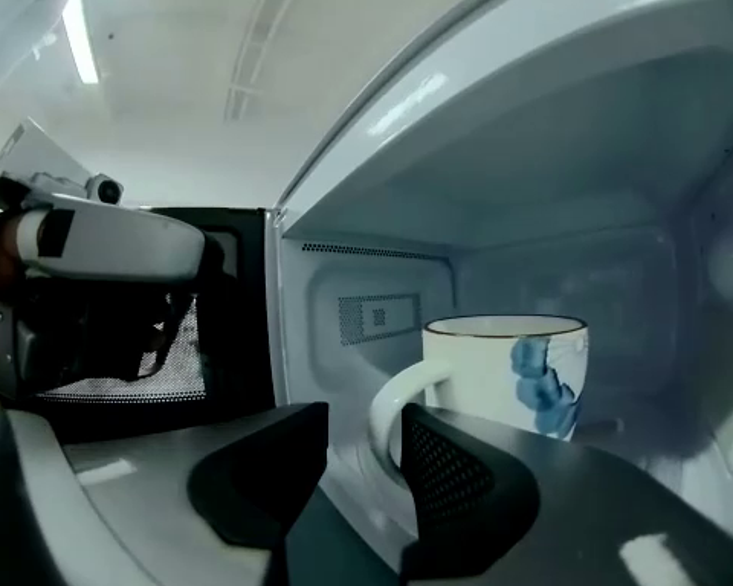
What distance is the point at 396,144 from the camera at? The point at 396,144 sits about 8.8cm away.
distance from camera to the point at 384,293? About 27.7cm from the camera.
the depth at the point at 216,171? Maybe 251.8cm.
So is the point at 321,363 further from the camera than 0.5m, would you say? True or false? False.
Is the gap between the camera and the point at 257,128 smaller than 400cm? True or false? True.
